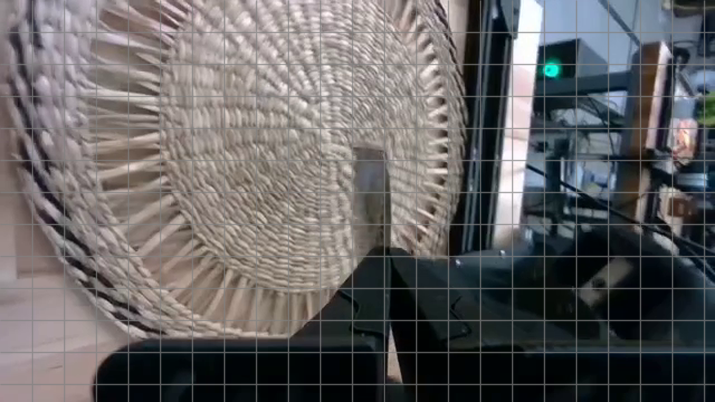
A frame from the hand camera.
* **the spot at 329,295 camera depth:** 314mm
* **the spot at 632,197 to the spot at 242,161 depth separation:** 891mm
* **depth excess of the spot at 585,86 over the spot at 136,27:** 1059mm
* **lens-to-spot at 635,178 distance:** 1134mm
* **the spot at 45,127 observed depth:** 178mm
